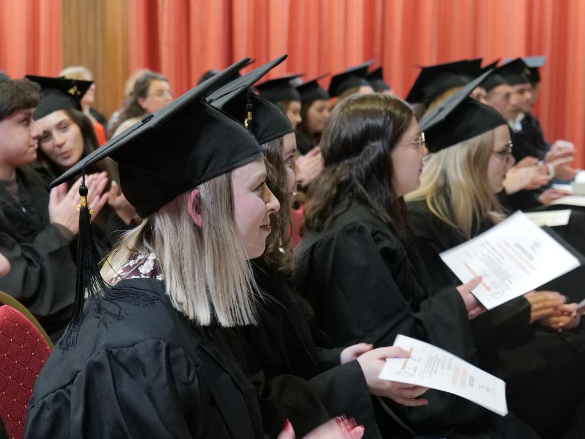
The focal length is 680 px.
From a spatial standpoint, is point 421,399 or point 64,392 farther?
point 421,399

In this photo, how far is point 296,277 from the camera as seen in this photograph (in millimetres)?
2409

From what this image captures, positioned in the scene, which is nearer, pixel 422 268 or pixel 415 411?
pixel 415 411

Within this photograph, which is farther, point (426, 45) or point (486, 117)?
point (426, 45)

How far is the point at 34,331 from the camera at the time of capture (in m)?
1.59

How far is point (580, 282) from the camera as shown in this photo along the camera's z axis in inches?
114

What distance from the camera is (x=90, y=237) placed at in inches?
53.6

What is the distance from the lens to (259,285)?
2.02 metres

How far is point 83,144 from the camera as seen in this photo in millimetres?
3486

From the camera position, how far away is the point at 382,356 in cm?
192

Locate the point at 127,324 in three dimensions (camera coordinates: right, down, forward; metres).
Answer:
(-0.32, 0.20, 1.30)

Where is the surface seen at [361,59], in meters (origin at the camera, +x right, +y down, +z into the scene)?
(0.69, -1.62, 6.84)

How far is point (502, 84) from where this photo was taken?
5368 millimetres

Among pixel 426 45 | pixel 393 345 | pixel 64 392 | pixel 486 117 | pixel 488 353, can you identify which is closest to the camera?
pixel 64 392

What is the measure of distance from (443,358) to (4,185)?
2043mm

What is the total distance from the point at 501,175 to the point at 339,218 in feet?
3.68

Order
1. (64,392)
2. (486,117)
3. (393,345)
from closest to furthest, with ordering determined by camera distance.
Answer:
(64,392), (393,345), (486,117)

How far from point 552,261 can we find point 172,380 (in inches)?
61.5

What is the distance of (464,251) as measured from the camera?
255cm

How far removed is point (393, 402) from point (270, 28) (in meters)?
5.25

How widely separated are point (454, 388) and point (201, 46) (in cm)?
547

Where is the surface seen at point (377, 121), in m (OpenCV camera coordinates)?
(0.31, -0.36, 2.46)

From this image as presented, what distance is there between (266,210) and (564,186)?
3.74 metres
